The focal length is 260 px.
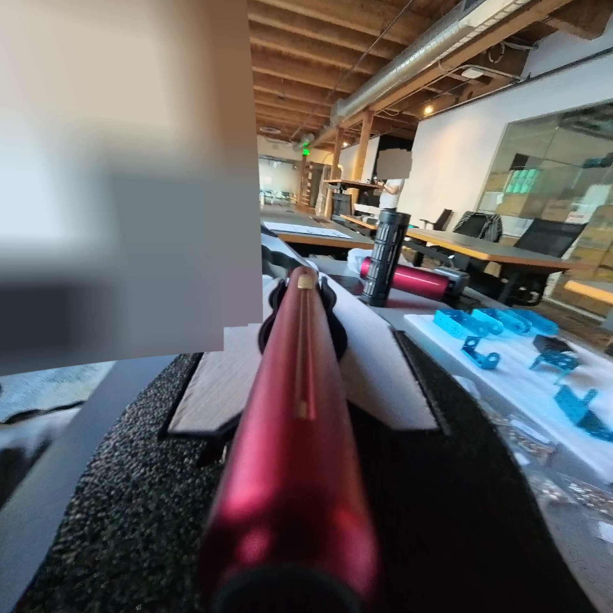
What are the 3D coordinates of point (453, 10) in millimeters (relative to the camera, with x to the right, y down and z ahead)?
(1644, -3322, 2882)

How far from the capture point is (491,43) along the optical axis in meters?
3.147

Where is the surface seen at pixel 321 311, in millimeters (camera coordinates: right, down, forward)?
(6, 2, 102)

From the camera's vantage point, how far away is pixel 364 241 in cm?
129.4

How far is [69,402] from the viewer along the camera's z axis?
1.082 metres

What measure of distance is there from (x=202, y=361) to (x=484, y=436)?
7.9 cm

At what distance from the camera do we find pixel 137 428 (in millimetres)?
63

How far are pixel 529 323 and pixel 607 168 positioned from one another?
4567 millimetres

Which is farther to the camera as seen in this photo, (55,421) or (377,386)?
(55,421)

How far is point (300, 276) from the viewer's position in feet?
0.452

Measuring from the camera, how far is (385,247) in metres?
0.477

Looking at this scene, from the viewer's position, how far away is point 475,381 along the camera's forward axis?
12.94 inches

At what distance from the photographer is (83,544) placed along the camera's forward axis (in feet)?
0.145

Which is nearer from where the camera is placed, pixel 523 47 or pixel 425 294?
pixel 425 294

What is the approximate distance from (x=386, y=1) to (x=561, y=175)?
3.407m

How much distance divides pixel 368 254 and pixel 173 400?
2.309 ft
